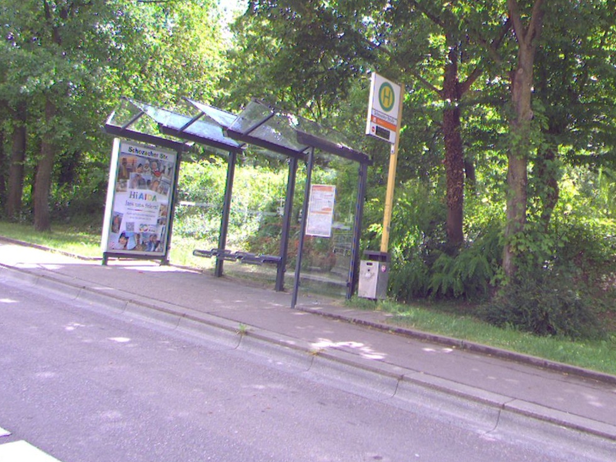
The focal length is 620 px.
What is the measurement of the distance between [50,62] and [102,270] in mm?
6117

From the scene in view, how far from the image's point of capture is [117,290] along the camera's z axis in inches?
351

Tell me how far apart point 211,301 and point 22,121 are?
48.7ft

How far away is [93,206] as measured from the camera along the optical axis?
22.6 m

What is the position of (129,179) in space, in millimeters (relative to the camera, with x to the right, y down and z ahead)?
(-3184, -905, 12099)

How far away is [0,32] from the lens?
15124 mm

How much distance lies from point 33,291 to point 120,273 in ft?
5.75

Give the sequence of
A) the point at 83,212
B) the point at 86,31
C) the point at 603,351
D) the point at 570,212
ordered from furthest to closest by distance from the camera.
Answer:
1. the point at 83,212
2. the point at 86,31
3. the point at 570,212
4. the point at 603,351

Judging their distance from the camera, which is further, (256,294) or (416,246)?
(416,246)

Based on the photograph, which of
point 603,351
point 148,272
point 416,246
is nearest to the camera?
point 603,351

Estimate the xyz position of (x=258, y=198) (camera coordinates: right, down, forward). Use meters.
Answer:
(-1.39, -0.96, 19.19)

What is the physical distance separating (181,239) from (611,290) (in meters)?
11.6

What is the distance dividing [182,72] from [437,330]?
17.2 m

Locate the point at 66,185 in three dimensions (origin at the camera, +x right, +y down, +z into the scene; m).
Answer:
(-8.26, -1.55, 23.53)

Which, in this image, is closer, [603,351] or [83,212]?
[603,351]

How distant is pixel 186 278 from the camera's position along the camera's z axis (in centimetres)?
1140

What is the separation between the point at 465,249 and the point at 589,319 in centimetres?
377

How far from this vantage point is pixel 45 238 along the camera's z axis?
15818 millimetres

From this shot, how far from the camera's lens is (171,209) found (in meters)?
12.9

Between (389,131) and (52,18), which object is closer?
(389,131)

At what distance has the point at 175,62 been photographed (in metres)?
23.0

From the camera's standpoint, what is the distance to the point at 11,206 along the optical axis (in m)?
21.0

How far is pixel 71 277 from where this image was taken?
972cm
